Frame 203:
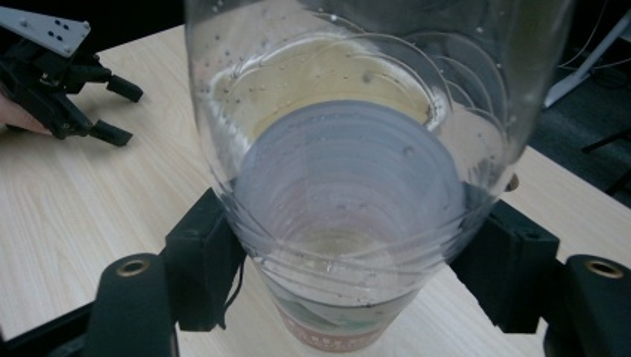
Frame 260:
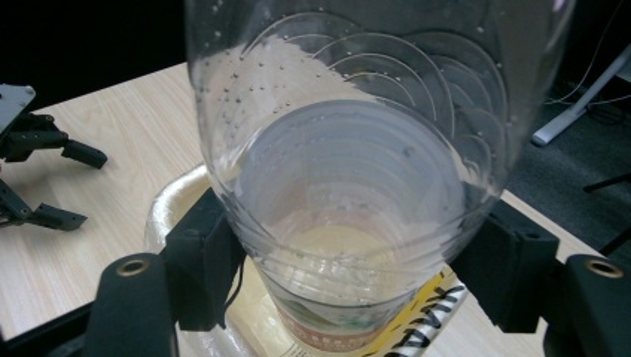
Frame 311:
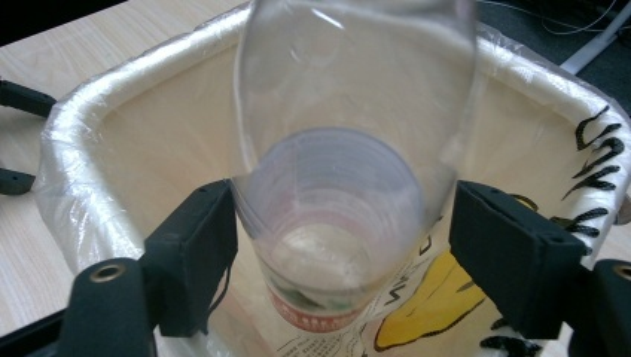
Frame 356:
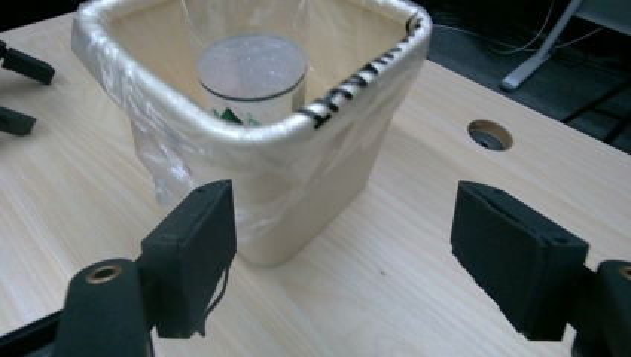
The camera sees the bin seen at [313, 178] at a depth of 0.170 metres.
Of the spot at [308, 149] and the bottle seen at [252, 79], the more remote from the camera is the bottle seen at [252, 79].
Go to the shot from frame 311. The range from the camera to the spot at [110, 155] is 0.120 metres.
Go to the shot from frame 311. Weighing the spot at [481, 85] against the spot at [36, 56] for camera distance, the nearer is the spot at [481, 85].
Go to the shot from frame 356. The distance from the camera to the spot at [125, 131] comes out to 0.324 metres.
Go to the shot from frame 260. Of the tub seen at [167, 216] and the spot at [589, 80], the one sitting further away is the spot at [589, 80].
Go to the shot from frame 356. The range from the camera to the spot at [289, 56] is 0.173 metres.
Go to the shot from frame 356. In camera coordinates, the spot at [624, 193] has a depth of 0.317 metres.
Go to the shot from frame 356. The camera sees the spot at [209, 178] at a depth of 0.155 metres.
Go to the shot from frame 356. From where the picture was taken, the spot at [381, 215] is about 0.281 metres away.
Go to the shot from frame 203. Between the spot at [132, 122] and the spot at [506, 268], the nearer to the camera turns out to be the spot at [506, 268].
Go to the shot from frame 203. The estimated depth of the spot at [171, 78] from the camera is 0.483 metres.
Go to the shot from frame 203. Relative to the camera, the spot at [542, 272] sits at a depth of 0.071 metres.
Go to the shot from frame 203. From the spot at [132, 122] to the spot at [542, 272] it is 0.469 metres.
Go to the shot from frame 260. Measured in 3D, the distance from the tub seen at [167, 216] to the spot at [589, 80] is 2.170 metres.
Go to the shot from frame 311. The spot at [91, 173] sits 0.098 metres from the camera.
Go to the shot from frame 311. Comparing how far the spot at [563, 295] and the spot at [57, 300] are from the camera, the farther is the spot at [57, 300].
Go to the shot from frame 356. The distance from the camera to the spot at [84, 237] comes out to 0.250 metres.
